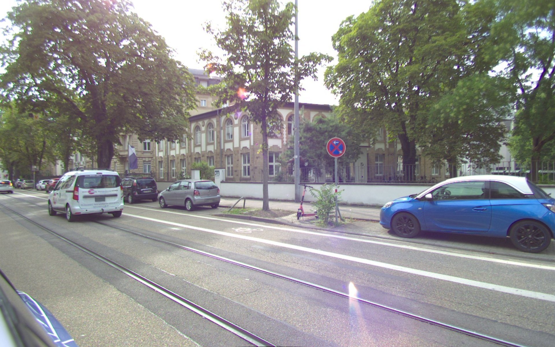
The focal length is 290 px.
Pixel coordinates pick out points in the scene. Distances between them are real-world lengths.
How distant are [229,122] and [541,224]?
2632cm

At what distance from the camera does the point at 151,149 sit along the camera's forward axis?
47.7m

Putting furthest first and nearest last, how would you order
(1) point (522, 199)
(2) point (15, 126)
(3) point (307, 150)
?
(2) point (15, 126) → (3) point (307, 150) → (1) point (522, 199)

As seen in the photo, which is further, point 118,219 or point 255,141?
point 255,141

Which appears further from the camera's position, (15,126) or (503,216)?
(15,126)

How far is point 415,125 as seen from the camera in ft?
60.7

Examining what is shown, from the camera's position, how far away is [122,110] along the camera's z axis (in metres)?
19.9

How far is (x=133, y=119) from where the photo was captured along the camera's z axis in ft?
64.8

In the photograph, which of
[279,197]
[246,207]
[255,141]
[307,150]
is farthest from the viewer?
[255,141]

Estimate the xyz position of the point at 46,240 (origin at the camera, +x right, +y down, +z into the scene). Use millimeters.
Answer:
(-5516, 1617, 7028)

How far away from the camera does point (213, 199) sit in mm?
13636

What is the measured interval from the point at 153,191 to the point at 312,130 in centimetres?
1180

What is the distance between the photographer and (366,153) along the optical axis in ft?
89.2

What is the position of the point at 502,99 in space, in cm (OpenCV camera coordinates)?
(1195, -370, 1501)

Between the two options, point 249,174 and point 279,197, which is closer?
point 279,197

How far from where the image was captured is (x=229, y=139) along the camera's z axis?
28776mm

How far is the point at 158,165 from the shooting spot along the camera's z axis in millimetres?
38554

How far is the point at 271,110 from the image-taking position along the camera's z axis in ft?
36.1

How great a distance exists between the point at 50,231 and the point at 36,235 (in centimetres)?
78

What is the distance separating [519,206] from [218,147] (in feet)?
85.6

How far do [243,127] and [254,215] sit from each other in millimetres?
18239

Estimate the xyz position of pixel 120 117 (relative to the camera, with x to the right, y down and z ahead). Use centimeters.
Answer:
(-1093, -379, 2063)

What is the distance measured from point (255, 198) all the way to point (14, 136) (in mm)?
42795
